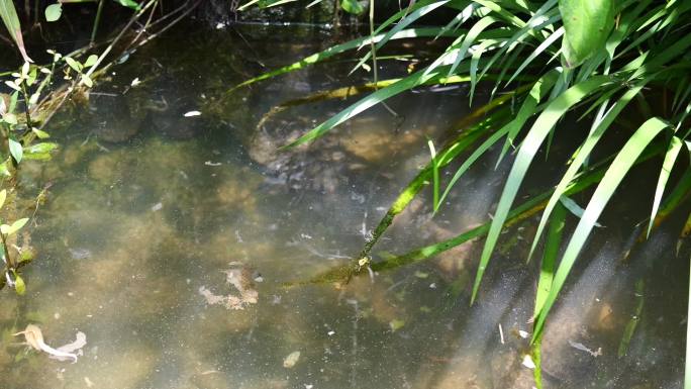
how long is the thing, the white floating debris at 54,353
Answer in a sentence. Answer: It's about 6.1 cm long.
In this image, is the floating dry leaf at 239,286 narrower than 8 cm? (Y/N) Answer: Y
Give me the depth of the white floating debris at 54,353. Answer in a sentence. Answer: I'd estimate 92.3 cm.
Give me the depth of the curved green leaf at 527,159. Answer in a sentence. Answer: The camera is 88.2 cm from the curved green leaf at 527,159.
